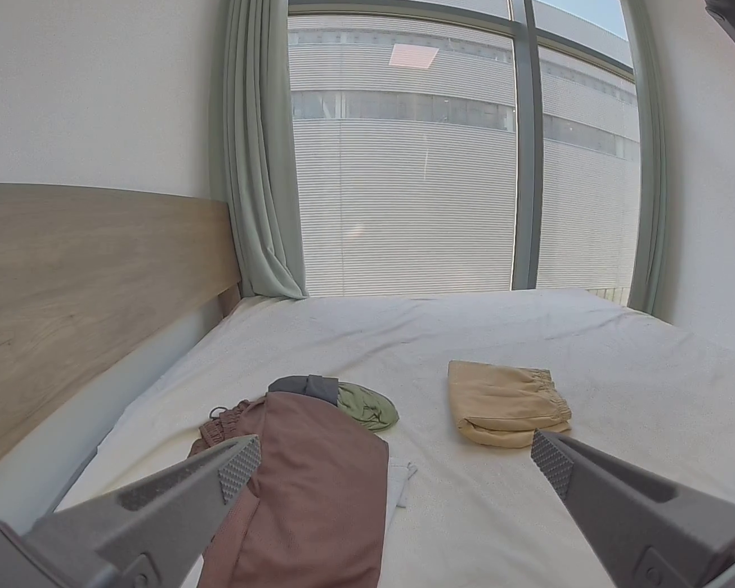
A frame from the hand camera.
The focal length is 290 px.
depth check: the spot at [602, 197] beyond the spot at [234, 218]? Answer yes or no.
yes
The spot at [256, 187] — depth? [meters]
1.23
I want to know how far the spot at [602, 197] is from the spot at [347, 512]. [meters]
2.20
How far off is the spot at [506, 529] from whoever took this picture? [meters]
0.30
What's the depth to the spot at [534, 229]? [meters]
1.50
From the camera, how far is the spot at [347, 512]? [meters]
0.32
What's the as-the-crow-flies distance from the spot at [234, 218] to the spot at [534, 229]? [meters]
1.59
